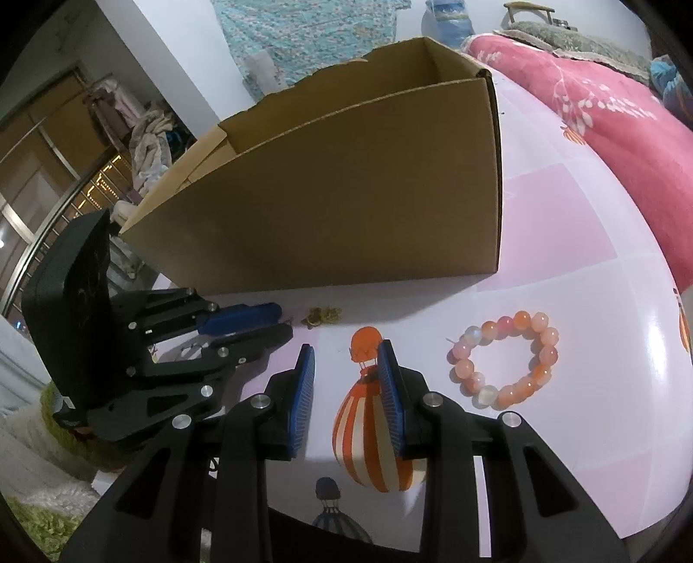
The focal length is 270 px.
- big cardboard box pixel: (347, 195)
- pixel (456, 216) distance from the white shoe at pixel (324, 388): can't see any white shoe
- line length pixel (324, 85) to pixel (529, 159): 22.4 centimeters
- distance camera to pixel (518, 355): 10.8 centimeters
